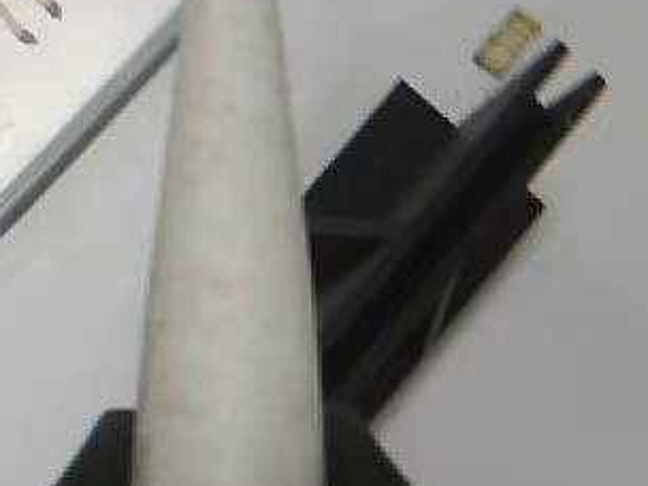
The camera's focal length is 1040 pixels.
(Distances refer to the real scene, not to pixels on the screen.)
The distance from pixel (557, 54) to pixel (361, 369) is 114 millimetres.
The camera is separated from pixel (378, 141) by 434 millimetres.
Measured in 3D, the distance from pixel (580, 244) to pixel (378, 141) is 95 millimetres.
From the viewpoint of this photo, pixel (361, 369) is 304 millimetres away.
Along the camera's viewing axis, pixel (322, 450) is 103 millimetres out.
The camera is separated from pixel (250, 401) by 98 millimetres.
